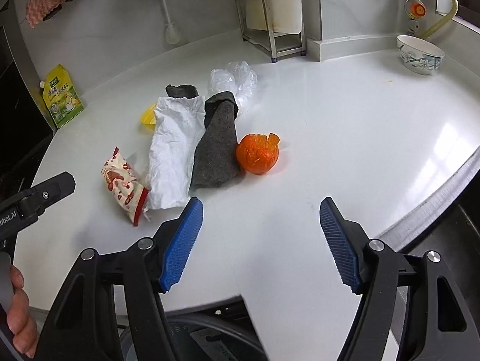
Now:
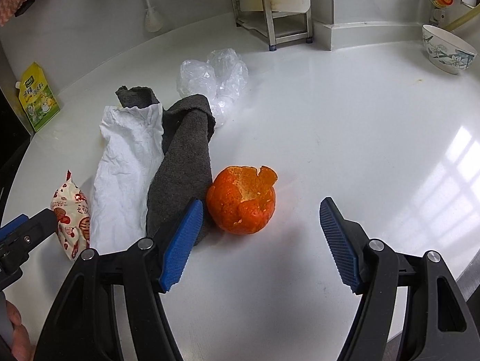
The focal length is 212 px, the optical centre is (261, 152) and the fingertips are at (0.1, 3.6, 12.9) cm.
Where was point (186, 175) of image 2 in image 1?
[222, 138]
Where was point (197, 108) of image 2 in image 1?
[227, 99]
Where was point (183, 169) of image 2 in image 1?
[221, 135]
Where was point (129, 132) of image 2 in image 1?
[178, 114]
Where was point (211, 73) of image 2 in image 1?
[233, 78]
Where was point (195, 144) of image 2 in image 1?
[227, 120]
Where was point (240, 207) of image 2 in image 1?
[258, 150]
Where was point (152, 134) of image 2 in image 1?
[195, 116]
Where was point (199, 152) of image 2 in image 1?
[230, 125]
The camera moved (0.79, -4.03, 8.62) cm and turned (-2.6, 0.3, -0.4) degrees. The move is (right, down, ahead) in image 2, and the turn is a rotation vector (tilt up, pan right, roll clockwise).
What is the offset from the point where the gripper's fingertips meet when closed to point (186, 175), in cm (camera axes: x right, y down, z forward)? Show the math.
Match in image 1: (222, 138)
Lens distortion: small
Corrected for the turn = (222, 138) rotated by (2.6, -0.3, 0.4) degrees = (221, 128)
Parallax in y = 128 - 175 = -47 px
Pixels from centre = 128 - 152 = -24 px
Depth = (focal length * move down - pixels from centre * move ahead) / parallax = (212 * (-4.03) - (-24) * 8.62) / (-47) = (-854.36 - (-206.88)) / (-47) = -647.48 / (-47) = 13.8 cm
Right of the camera ~ -5.1 cm
Down from the camera ~ 1.6 cm
From the fingertips = (right, down, depth) - fingertips = (-5.1, 1.6, 13.8) - (0.1, 3.6, 12.9) = (-5.2, -2.0, 0.9) cm
Between the fingers? no
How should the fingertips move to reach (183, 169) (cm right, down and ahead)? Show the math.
Match in image 1: (221, 135)
Lens distortion: small
Corrected for the turn = (221, 135) rotated by (2.6, -0.3, 0.4) degrees = (220, 125)
Parallax in y = 125 - 169 = -44 px
Pixels from centre = 125 - 152 = -27 px
Depth = (focal length * move down - pixels from centre * move ahead) / parallax = (212 * (-4.03) - (-27) * 8.62) / (-44) = (-854.36 - (-232.74)) / (-44) = -621.62 / (-44) = 14.1 cm
Right of the camera ~ -5.4 cm
Down from the camera ~ 1.2 cm
From the fingertips = (right, down, depth) - fingertips = (-5.4, 1.2, 14.1) - (0.1, 3.6, 12.9) = (-5.5, -2.4, 1.2) cm
Between the fingers? no
